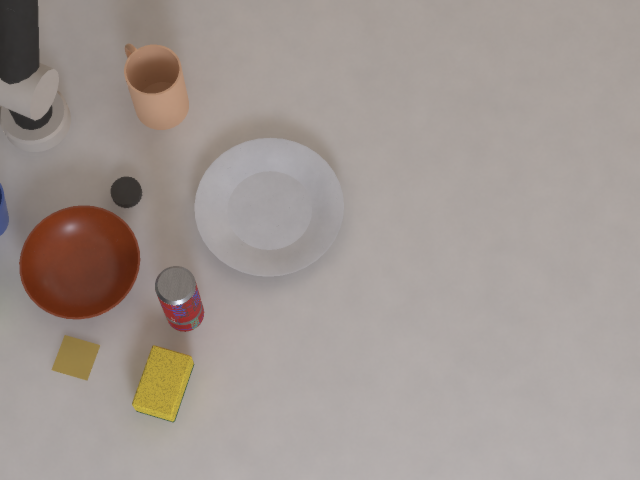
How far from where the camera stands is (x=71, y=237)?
1.705 meters

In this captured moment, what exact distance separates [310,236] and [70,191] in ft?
1.165

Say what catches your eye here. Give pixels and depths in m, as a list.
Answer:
- tile (76, 357): 1.651 m
- mug (156, 77): 1.781 m

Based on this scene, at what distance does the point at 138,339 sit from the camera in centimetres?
166.3

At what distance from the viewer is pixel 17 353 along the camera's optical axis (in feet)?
5.432

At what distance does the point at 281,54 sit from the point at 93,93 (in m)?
0.288

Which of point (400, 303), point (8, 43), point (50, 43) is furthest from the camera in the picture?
point (50, 43)

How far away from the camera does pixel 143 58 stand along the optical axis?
67.69 inches

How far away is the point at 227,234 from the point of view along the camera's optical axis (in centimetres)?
170.9

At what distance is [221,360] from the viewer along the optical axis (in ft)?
5.425

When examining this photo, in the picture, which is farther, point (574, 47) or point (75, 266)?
point (574, 47)

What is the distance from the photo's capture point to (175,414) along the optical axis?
1.612 metres

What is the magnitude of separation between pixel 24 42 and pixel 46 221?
25.5 cm

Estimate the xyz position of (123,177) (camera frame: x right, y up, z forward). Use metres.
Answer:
(-0.283, 0.090, 1.732)

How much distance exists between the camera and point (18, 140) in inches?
68.15

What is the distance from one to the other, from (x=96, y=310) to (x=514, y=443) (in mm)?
597

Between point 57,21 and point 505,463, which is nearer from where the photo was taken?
point 505,463

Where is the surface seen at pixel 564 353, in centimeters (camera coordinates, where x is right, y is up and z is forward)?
(33.7, -15.7, 165.9)
